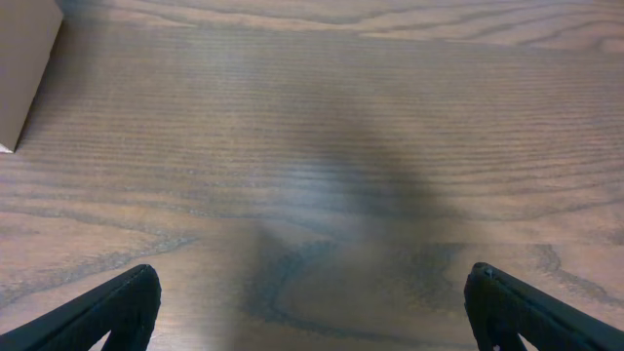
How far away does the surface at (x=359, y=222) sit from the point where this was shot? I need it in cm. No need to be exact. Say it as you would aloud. nineteen centimetres
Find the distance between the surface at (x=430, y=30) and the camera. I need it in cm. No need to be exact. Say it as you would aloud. twenty-eight centimetres
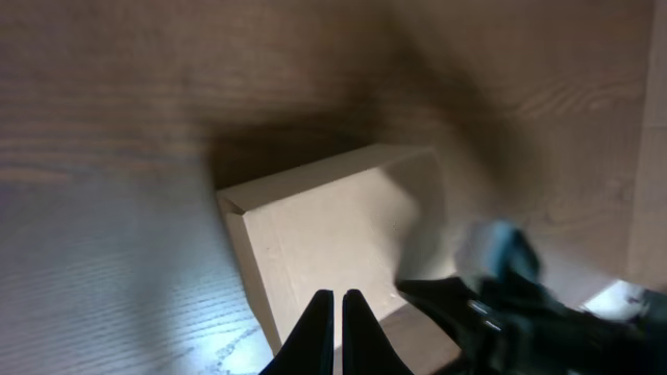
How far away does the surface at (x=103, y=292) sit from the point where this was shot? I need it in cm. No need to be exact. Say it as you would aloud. twenty-nine centimetres
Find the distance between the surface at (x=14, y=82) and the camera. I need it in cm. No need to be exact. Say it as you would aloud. twenty-five centimetres
